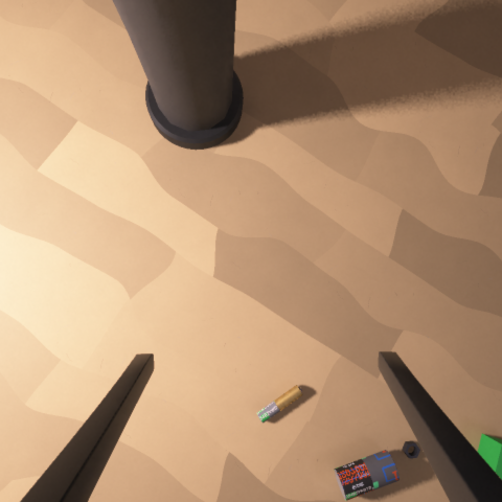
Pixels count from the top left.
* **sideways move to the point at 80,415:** 16.2 cm to the left
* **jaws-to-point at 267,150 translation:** 0.3 cm to the right; 6.8 cm up; 30.0 cm forward
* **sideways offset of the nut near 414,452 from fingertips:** 13.9 cm to the right
